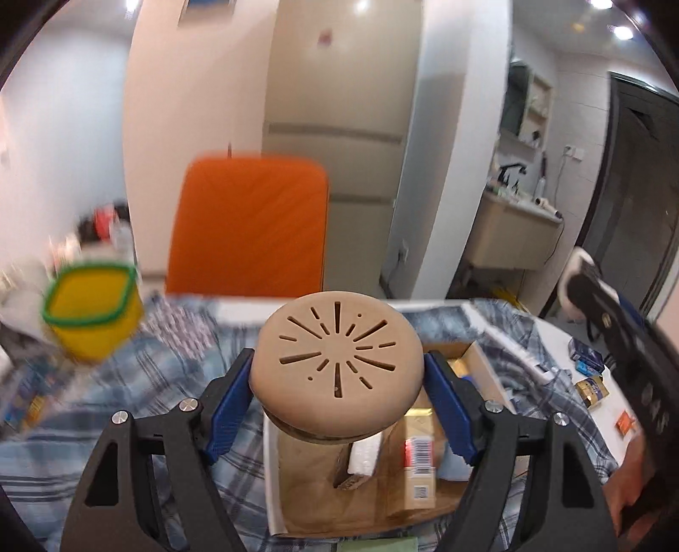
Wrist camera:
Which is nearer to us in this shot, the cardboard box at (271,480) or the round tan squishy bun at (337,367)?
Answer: The round tan squishy bun is nearer the lens.
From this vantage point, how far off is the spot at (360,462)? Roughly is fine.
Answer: Its depth is about 15 cm.
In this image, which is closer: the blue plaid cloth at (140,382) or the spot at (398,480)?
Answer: Going with the spot at (398,480).
